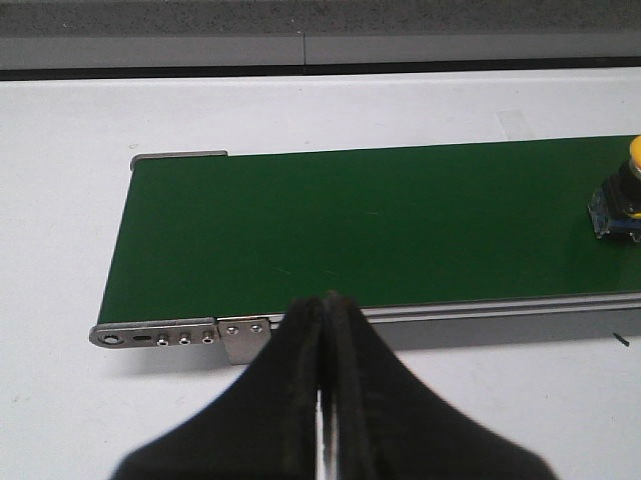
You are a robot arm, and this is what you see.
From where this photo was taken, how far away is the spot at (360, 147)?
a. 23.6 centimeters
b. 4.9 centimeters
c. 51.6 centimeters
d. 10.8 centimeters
c
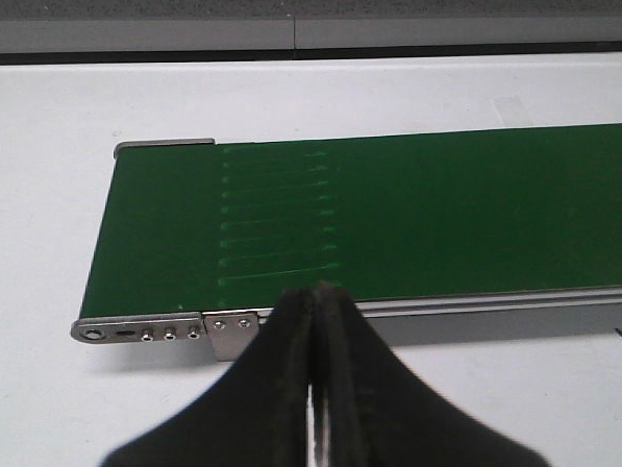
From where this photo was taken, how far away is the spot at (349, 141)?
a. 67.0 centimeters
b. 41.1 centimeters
b
